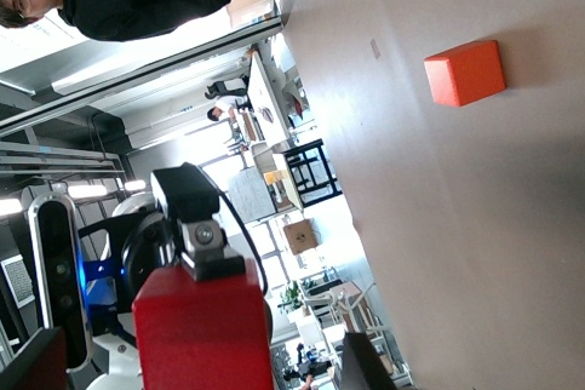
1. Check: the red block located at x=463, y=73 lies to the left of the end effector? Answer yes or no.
no
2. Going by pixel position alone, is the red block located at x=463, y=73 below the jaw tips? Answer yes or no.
no
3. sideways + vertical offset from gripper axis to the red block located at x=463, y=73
right by 0.223 meters, up by 0.119 meters
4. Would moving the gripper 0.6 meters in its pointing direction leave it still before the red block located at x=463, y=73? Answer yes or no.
no
